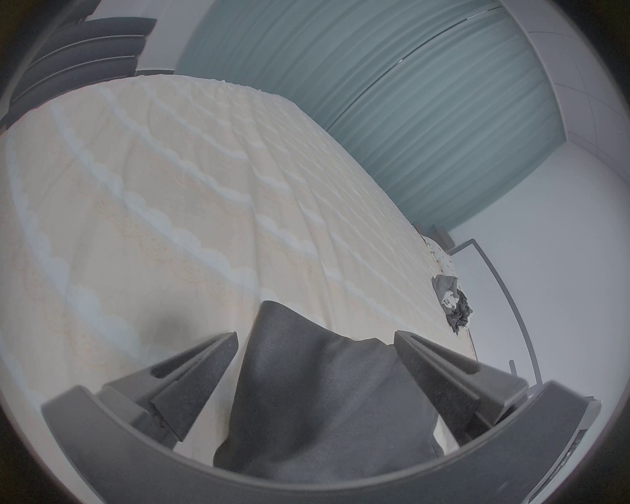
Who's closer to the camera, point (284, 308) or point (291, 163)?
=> point (284, 308)
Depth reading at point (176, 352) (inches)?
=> 2.8 in
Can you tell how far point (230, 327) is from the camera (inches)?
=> 4.1 in
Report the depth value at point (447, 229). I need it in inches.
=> 66.1 in
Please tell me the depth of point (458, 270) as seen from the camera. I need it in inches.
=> 52.0 in
